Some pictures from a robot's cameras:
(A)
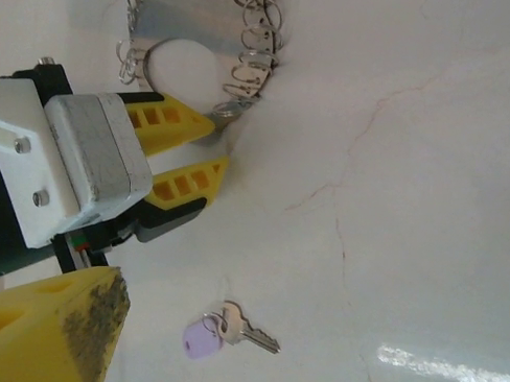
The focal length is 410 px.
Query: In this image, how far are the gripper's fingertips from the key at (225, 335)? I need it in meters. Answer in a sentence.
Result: It's 0.198 metres.
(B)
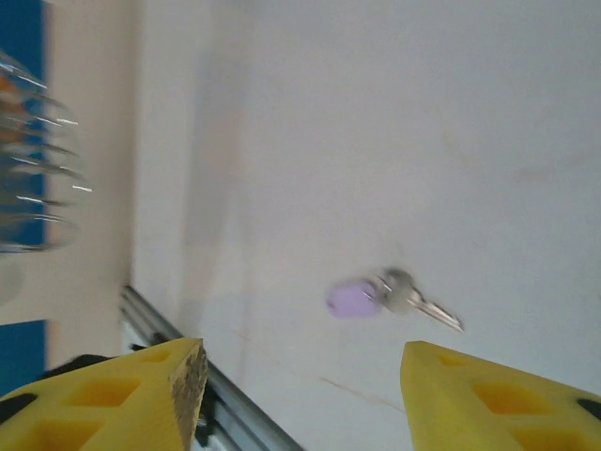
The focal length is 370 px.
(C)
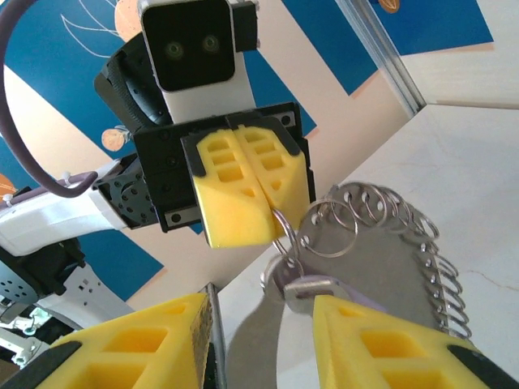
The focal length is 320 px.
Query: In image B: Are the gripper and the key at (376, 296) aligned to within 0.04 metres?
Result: No.
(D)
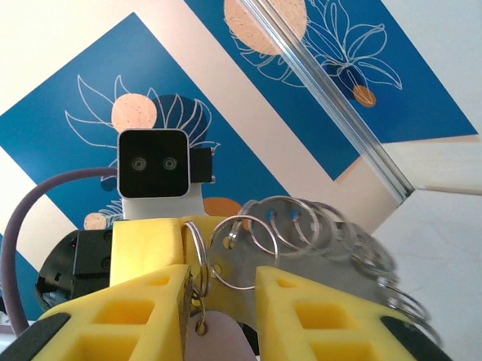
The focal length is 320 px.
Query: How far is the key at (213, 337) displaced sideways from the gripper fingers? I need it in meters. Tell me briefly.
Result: Just about 0.003 metres left.
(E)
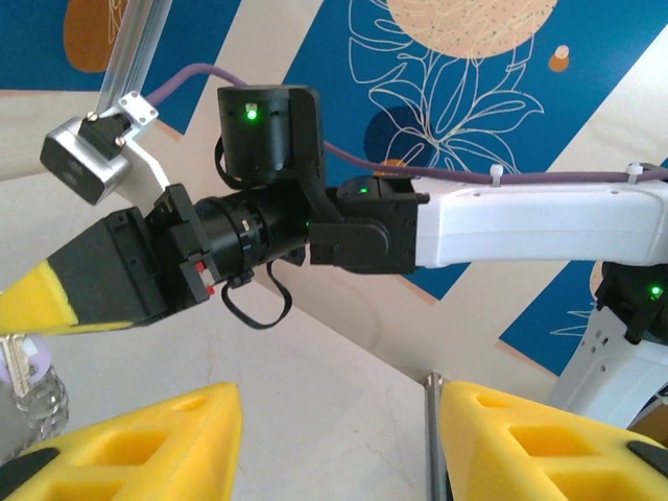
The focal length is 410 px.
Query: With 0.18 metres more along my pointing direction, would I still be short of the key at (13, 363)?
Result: No.
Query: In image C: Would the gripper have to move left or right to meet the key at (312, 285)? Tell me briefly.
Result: My answer: right.
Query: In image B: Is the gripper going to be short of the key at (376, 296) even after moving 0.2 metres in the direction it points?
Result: No.
